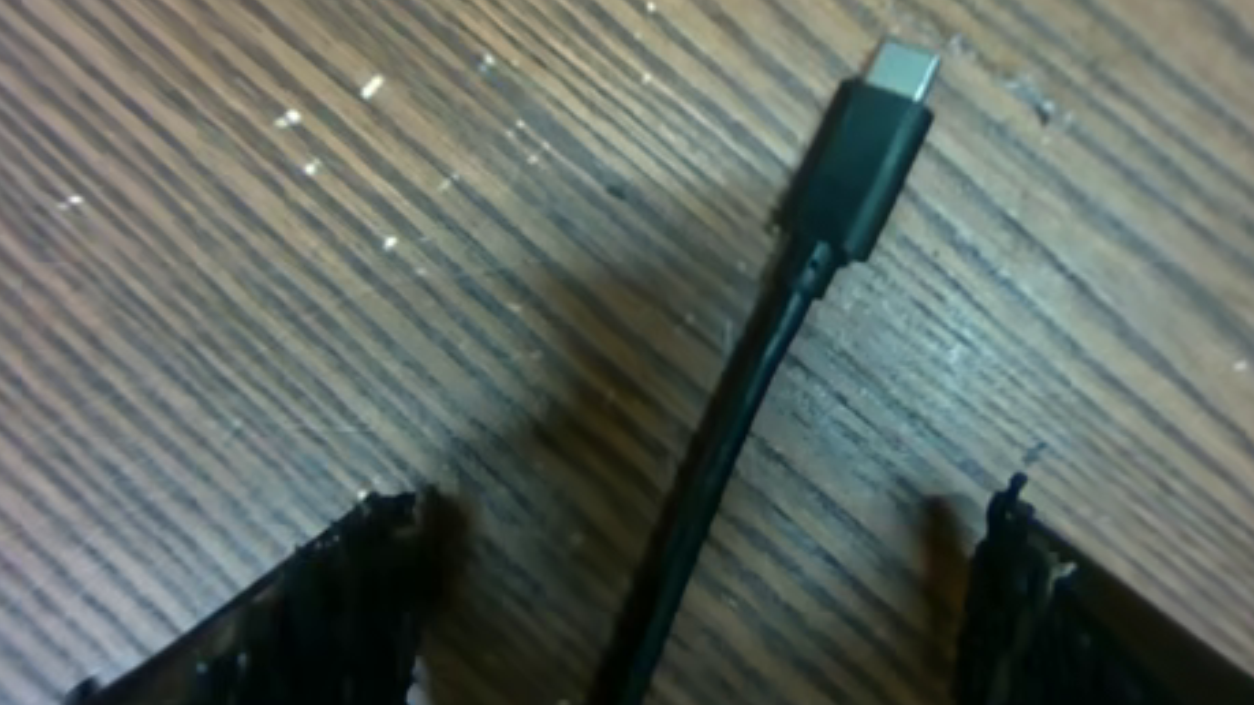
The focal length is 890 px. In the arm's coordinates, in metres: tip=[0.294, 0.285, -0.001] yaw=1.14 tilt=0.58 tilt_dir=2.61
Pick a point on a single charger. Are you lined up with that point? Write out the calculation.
Single charger: pixel (872, 148)
Where the gripper would land: (708, 536)
Gap right in the image ~ 0.020 m
Gap up in the image ~ 0.045 m
Image right, in the arm's axes = (cos(yaw), sin(yaw)) = (cos(1.14), sin(1.14)) = (0.418, 0.909)
Image up, in the arm's axes = (-sin(yaw), cos(yaw)) = (-0.909, 0.418)
Move = gap right * image right + gap up * image up = 0.020 * (0.418, 0.909) + 0.045 * (-0.909, 0.418) = (-0.033, 0.037) m
New position = tip + move = (0.294, 0.285) + (-0.033, 0.037) = (0.261, 0.322) m
Distance to move = sqrt((-0.033)**2 + 0.037**2) = 0.050 m
Lined up (within 0.02 m)? 0.050 >= 0.02, so no
